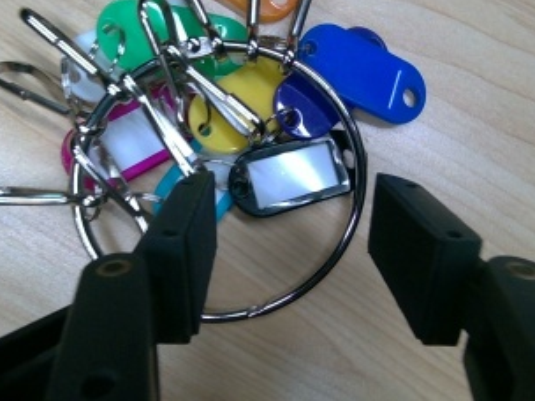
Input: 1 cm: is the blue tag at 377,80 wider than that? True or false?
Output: True.
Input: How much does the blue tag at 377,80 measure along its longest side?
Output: 4.7 cm.
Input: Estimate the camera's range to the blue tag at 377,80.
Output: 12.5 cm.
